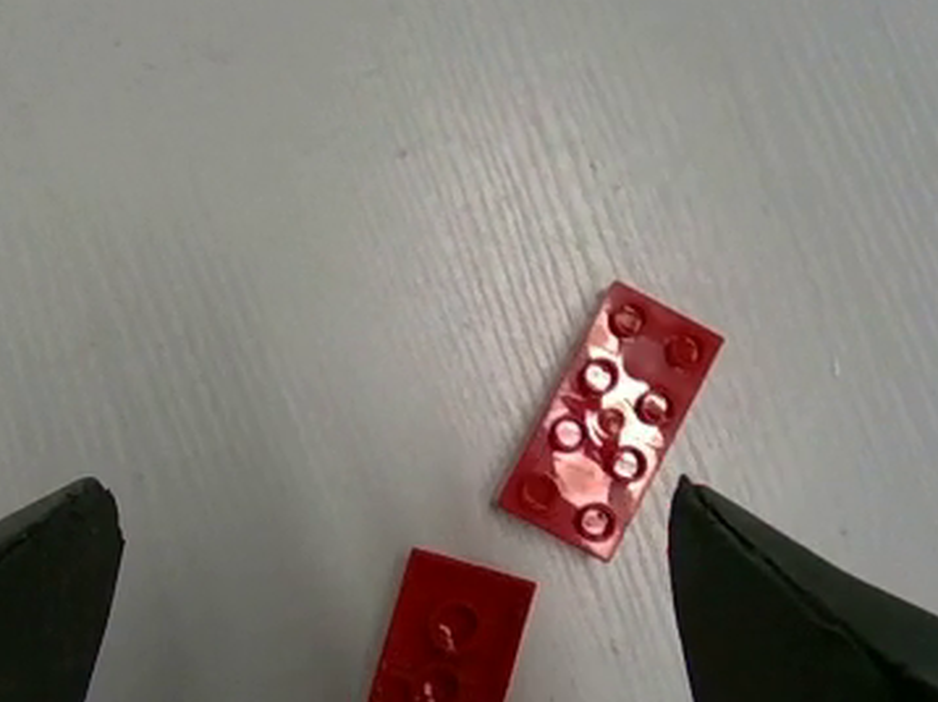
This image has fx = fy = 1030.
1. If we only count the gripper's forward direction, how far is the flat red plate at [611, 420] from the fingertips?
7.3 cm
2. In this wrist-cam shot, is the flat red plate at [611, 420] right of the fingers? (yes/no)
yes
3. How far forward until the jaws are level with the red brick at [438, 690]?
1.9 cm
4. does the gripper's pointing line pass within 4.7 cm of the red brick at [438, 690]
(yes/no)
no
